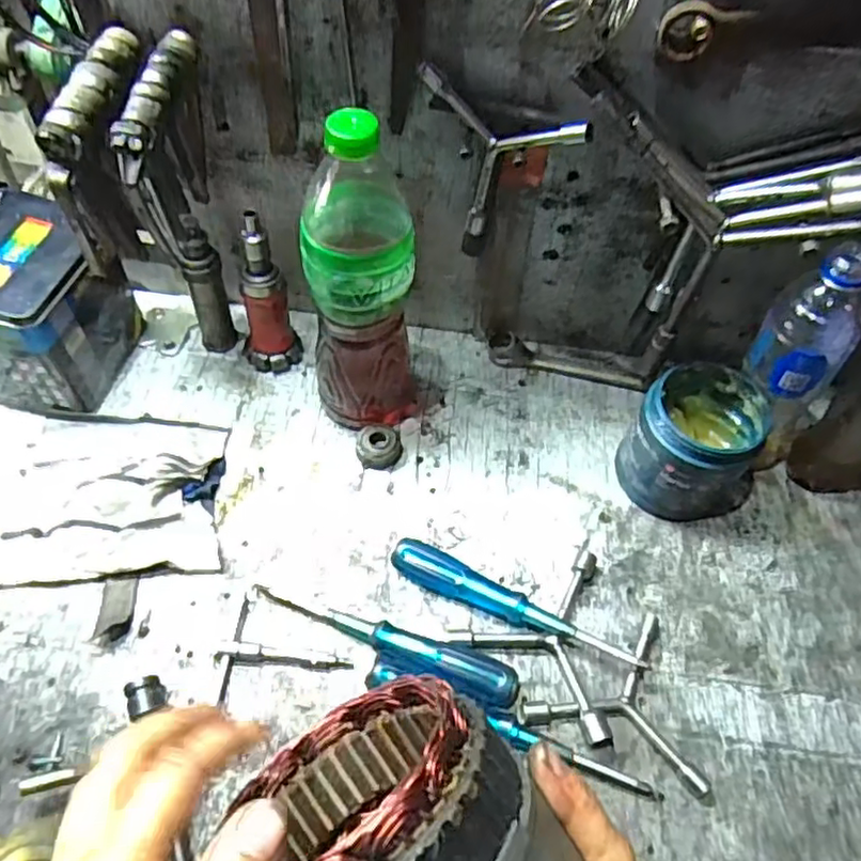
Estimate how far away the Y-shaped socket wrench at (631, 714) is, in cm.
47.8
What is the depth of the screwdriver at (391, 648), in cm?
48.8
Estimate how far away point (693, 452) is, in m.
0.51
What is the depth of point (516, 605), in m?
0.49
